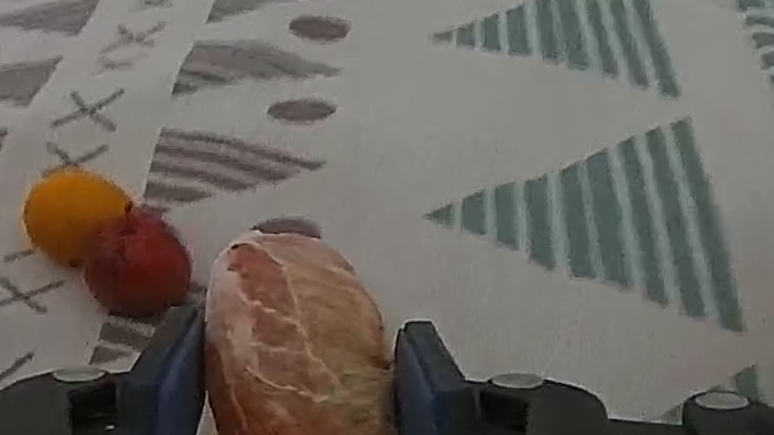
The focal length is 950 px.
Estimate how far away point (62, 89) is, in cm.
29.2
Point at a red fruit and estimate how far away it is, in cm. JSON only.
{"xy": [135, 265], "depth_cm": 21.0}
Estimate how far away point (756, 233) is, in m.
0.21
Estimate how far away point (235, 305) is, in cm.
13.1
